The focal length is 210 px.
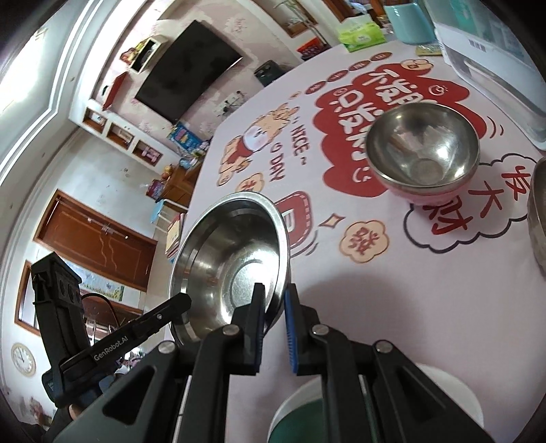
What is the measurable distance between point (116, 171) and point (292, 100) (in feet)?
12.483

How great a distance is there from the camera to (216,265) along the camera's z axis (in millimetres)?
213

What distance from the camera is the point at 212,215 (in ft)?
0.642

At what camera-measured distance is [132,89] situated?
1.461 meters

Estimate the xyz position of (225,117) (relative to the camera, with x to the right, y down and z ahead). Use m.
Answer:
(-0.521, -1.268, 1.954)

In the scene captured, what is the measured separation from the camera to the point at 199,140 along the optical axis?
2151 mm

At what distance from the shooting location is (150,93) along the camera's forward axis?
1532 millimetres

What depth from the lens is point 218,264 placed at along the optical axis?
21.3 cm

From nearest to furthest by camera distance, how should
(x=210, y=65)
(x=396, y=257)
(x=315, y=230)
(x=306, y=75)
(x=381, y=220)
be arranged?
(x=396, y=257) → (x=381, y=220) → (x=315, y=230) → (x=306, y=75) → (x=210, y=65)

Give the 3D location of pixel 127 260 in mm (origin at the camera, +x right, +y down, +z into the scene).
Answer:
(-2394, 417, 2788)

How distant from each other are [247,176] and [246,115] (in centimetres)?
35.6

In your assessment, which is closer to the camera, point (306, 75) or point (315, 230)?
point (315, 230)

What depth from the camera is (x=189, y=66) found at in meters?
1.368

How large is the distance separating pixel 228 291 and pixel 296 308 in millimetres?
125

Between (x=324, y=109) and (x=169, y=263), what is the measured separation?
265.6 cm

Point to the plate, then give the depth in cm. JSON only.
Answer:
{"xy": [297, 401], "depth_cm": 16.0}

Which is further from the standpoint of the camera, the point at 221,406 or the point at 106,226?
the point at 106,226

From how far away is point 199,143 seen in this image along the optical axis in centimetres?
215.1
